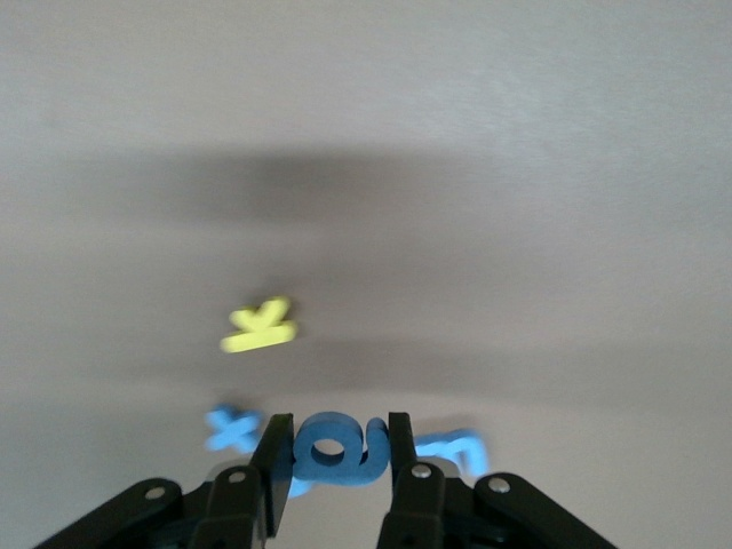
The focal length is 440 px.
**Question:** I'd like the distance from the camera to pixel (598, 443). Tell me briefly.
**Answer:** Roughly 0.224 m from the viewpoint.

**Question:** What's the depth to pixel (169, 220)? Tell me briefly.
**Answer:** Roughly 0.208 m from the viewpoint.

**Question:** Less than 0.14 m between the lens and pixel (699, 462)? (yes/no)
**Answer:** No.

